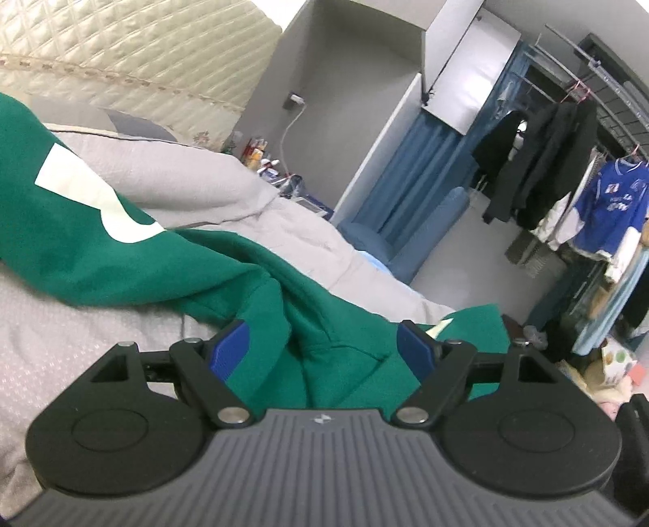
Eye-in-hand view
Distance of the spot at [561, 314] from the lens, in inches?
The camera is 76.4 in from the spot at [561, 314].

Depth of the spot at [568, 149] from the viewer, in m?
Estimated at 1.078 m.

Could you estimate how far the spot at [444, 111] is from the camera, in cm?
Its depth is about 210.9 cm.

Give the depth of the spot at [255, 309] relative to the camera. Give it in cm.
Estimated at 31.0 cm.

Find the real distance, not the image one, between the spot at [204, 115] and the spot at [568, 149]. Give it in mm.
Looks like 1581 mm.

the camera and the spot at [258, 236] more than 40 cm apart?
Yes.

